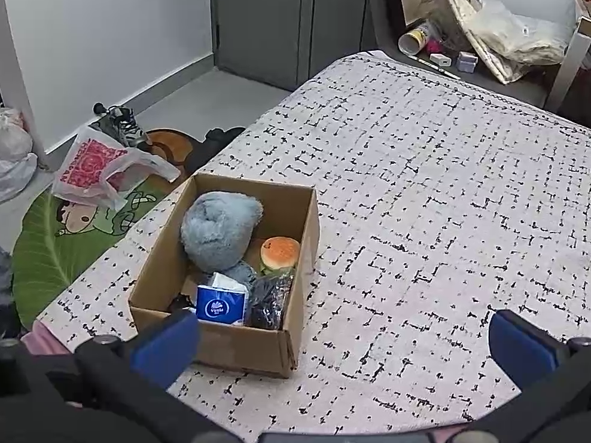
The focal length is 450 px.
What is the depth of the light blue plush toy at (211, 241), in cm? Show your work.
True size ≈ 9.4 cm
Endpoints: (199, 268), (233, 192)
Apparent size = √((233 - 199)² + (268 - 192)²) = 83 px
Distance from the camera = focal length · true size / apparent size = 450 · 9.4 / 83 = 51.0 cm
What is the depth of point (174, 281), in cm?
47.2
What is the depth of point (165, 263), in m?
0.452
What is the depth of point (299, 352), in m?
0.443
